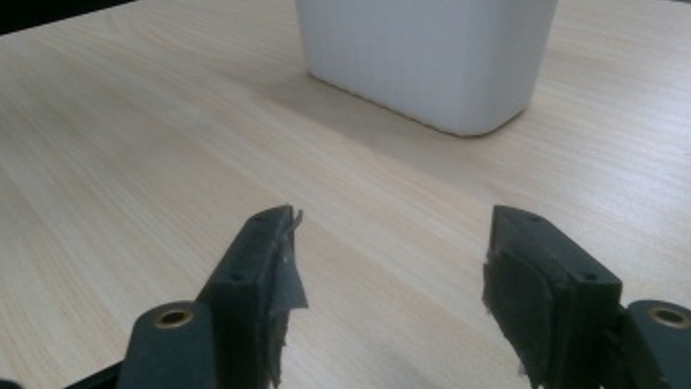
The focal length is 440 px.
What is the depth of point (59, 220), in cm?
19.3
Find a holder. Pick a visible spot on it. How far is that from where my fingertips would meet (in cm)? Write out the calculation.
Where the fingertips would meet: pixel (386, 235), depth ≈ 11.2 cm
Holder: pixel (430, 37), depth ≈ 20.2 cm
Ahead = object depth - fingertip depth = 20.2 - 11.2 = 9.0 cm
Right of the fingertips ≈ 2.7 cm
Down from the fingertips ≈ -8.6 cm
Straight-line distance = sqrt(ahead^2 + right^2 + down^2) = sqrt(9.0^2 + 2.7^2 + (-8.6)^2) = 12.7 cm
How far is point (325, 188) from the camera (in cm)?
20.1
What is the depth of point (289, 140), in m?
0.235
